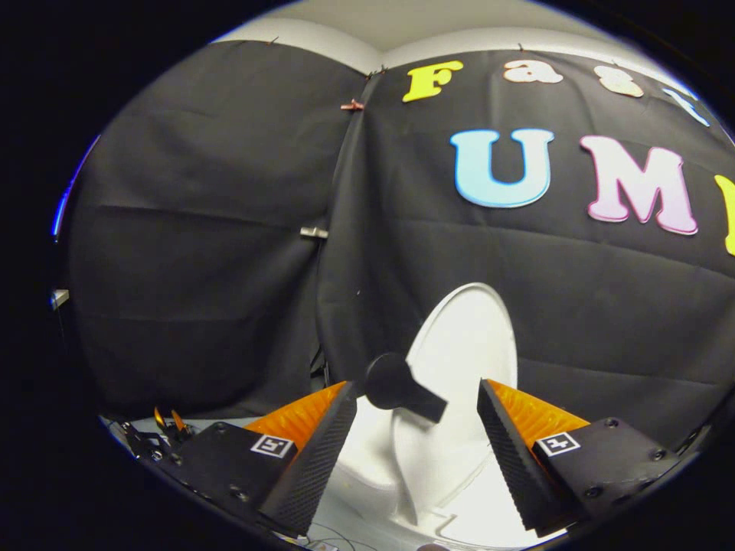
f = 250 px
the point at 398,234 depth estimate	814mm
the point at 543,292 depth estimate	508mm
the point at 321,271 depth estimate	1028mm
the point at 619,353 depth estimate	336mm
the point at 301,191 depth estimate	854mm
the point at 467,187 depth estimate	628mm
